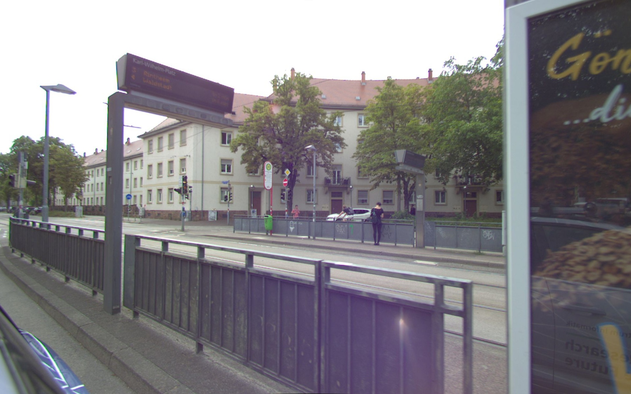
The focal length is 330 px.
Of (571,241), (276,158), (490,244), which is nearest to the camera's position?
(571,241)

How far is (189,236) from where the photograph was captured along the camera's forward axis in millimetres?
17283

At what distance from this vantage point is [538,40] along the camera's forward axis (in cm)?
128

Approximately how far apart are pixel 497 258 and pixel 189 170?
31287 millimetres

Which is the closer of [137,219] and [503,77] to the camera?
[503,77]

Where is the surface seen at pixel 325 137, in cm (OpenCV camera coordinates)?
(152, -595, 3441)

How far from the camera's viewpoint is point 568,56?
122cm

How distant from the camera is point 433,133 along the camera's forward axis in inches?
1043

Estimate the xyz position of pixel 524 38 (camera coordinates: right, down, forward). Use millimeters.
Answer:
(868, -622, 1333)

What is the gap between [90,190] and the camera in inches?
2891

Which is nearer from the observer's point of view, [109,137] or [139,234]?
[109,137]

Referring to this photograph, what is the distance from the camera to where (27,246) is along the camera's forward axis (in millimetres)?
7748

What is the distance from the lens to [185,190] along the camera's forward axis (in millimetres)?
19848

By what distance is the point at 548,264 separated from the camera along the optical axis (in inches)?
295

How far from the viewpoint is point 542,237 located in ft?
29.3

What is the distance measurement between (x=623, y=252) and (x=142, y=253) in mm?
13224

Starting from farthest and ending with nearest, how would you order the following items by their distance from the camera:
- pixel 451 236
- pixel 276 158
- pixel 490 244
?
pixel 276 158, pixel 451 236, pixel 490 244

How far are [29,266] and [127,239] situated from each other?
892cm

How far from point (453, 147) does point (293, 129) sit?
14784 millimetres

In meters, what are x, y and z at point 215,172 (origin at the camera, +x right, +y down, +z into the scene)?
(-10.13, -2.38, 34.87)

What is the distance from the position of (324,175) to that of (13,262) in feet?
106

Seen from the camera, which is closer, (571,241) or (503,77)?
(503,77)

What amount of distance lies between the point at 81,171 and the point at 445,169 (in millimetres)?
53668
